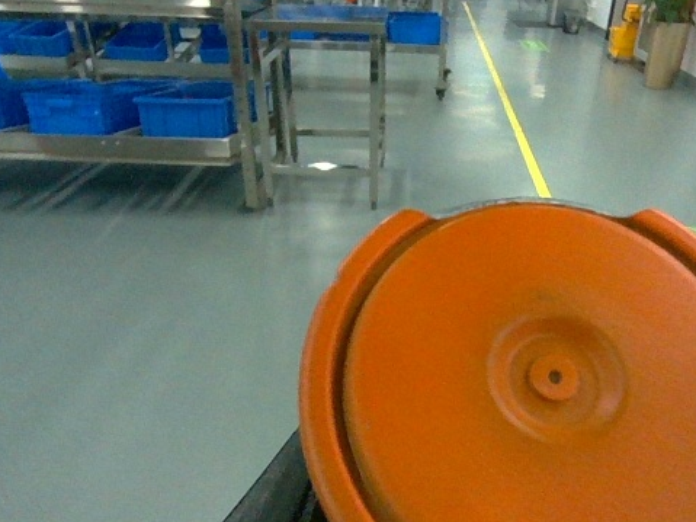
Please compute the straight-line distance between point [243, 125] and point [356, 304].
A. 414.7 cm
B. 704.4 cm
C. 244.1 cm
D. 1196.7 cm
C
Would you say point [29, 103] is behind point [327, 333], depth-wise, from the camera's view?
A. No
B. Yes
B
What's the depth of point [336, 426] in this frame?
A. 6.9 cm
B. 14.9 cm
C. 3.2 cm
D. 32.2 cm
A
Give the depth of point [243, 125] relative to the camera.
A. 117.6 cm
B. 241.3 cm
B
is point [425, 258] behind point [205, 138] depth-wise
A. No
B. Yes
A
